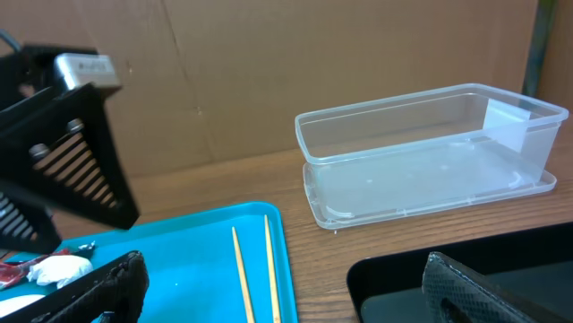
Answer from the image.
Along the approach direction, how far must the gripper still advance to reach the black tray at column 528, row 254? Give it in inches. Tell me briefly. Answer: Estimated 5.6 in.
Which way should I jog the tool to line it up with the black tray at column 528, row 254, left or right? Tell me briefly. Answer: Right!
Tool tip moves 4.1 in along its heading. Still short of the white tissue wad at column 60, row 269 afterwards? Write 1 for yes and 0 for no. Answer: 1
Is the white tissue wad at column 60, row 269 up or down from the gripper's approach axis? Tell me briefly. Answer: Go down.
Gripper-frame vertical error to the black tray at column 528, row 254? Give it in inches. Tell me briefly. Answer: Shift 4.9 in down.
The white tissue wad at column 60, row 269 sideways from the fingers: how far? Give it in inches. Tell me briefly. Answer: Around 10.8 in left.
